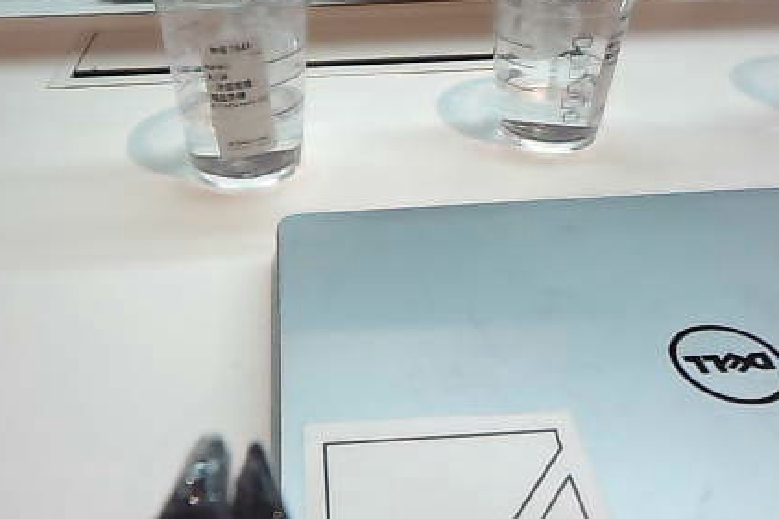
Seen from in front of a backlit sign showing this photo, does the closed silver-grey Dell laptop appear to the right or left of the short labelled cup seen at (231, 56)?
Right
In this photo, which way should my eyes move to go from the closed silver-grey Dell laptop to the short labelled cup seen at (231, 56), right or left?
Left
